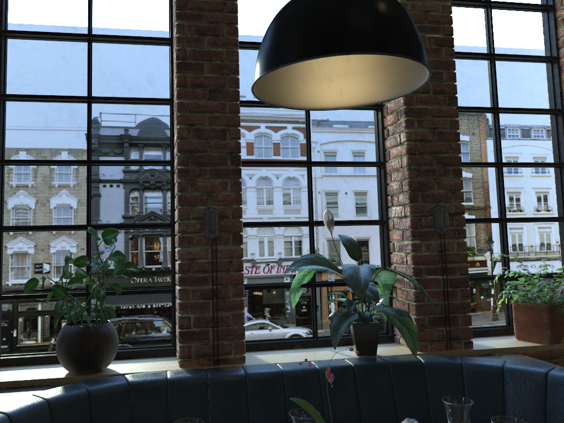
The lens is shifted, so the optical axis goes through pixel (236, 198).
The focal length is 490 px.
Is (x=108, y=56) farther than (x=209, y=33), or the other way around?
(x=108, y=56)

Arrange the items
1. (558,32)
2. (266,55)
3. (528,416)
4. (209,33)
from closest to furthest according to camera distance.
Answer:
(266,55) < (528,416) < (209,33) < (558,32)

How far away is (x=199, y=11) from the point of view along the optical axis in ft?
8.06

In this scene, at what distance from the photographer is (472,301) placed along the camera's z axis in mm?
2874

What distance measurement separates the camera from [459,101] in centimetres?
298

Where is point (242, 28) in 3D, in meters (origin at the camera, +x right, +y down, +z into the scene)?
(0.03, -0.98, 2.79)

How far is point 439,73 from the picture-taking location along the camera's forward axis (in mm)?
2646

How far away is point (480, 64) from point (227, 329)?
2.25 meters

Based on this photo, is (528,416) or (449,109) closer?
(528,416)

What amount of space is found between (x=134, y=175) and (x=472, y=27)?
2.28 m

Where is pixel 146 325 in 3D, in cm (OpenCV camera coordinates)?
(-47, 66, 255)

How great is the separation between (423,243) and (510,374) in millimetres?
716

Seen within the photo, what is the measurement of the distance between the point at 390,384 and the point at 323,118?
1.46m

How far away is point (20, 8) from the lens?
2.59m

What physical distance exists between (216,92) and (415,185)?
115 cm

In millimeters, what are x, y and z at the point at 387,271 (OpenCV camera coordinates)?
(824, 392, 2635)

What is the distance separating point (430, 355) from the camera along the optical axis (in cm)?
239

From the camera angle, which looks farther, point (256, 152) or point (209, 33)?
point (256, 152)

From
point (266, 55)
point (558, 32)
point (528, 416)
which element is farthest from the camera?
point (558, 32)

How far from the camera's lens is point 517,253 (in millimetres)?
2955

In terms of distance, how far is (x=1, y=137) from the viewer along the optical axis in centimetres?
249

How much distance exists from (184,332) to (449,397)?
116 centimetres

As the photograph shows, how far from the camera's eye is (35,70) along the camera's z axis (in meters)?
2.57
